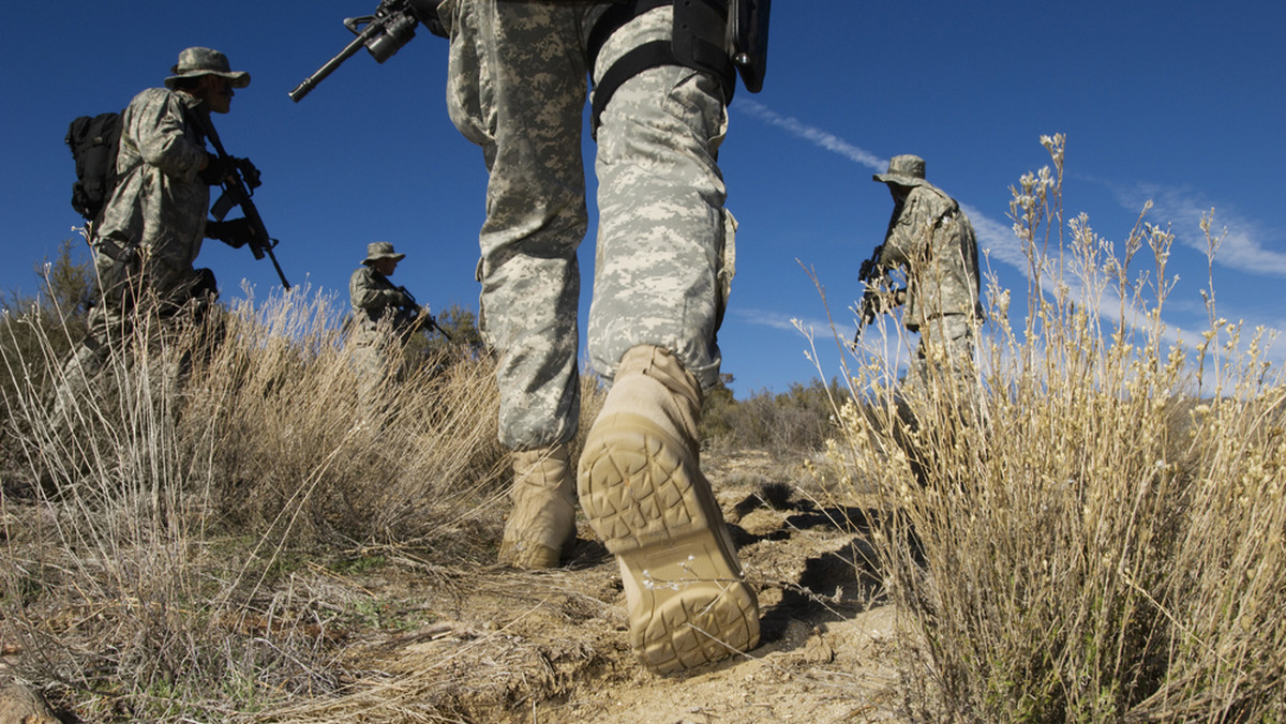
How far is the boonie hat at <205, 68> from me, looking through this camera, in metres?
3.088 metres.
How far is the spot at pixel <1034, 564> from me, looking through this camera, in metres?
0.941 metres.
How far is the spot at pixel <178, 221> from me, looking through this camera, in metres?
2.830 metres.
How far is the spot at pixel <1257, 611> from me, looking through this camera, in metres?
0.895 metres.
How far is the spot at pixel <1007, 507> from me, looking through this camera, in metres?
0.970 metres.
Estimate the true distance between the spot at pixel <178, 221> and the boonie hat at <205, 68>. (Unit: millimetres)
598 millimetres.
